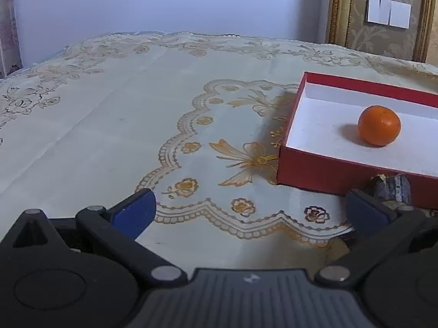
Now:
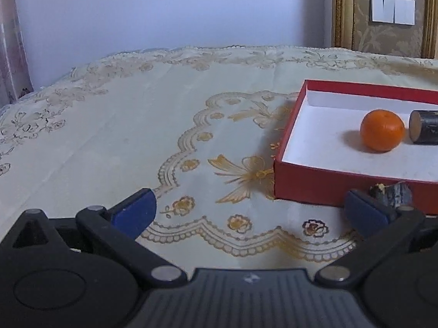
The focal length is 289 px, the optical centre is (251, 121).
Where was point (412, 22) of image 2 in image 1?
[406, 26]
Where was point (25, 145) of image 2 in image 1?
[18, 120]
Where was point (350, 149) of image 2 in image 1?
[348, 142]
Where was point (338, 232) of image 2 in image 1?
[338, 219]
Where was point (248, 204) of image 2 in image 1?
[251, 188]
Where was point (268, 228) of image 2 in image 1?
[271, 212]
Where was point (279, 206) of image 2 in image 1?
[281, 192]
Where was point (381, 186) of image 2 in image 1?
[382, 176]
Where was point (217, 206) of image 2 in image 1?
[220, 189]
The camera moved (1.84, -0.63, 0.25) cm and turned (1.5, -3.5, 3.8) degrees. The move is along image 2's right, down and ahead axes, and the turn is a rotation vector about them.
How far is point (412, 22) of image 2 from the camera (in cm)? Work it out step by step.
Match in image 1: (406, 26)
Lens distortion: too large to triangulate
Depth by eye ≈ 83.9 cm
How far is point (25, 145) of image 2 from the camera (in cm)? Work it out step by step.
Match in image 1: (18, 120)
Lens distortion: too large to triangulate
Depth by eye ≈ 29.0 cm
